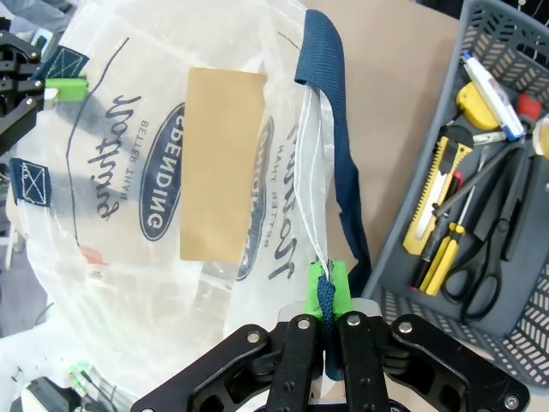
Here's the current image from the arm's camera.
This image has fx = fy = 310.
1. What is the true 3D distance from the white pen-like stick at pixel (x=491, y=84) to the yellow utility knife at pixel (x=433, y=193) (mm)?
135 mm
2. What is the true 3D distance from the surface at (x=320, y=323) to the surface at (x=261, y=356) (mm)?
28 mm
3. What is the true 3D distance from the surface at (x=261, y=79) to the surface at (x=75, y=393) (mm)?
887 mm
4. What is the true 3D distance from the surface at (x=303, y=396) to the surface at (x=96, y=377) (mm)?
790 mm
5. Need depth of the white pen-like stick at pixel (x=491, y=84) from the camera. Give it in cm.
24.1 cm
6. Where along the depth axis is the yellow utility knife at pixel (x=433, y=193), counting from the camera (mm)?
272 mm
